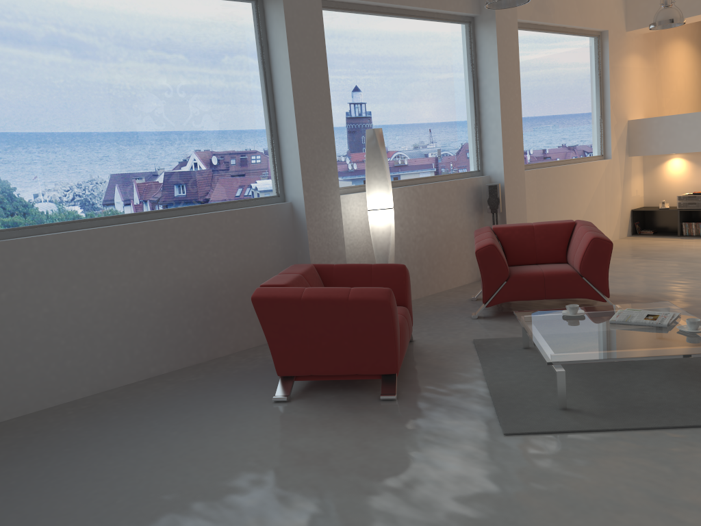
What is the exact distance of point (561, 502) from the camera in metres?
2.56

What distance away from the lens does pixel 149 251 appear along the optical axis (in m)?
4.65

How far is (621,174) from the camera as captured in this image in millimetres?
9038

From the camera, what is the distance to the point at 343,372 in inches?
155

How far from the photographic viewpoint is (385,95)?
6.20 meters

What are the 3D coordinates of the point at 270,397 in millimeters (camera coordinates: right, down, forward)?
(-533, 899, 4059)

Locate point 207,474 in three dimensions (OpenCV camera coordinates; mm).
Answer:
(-730, 1076, 3092)

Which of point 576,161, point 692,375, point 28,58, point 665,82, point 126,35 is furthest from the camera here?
point 665,82

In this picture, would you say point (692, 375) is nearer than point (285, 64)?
Yes

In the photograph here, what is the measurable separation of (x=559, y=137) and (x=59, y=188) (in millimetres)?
6352

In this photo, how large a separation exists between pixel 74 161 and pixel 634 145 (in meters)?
7.84

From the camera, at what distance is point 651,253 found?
780 centimetres

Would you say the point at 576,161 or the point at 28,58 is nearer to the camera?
the point at 28,58

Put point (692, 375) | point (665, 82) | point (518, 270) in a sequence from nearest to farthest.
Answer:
point (692, 375) → point (518, 270) → point (665, 82)

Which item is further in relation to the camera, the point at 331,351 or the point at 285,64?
the point at 285,64

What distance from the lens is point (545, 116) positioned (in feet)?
26.2

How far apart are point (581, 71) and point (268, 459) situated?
7.36 metres

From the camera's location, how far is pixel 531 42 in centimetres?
767

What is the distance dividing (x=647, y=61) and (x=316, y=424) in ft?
27.8

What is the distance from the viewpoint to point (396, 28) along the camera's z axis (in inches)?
246

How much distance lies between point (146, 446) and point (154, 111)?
2.58 metres

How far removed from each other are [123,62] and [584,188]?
6.32 meters

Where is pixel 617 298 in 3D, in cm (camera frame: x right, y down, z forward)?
(252, 34, 572)
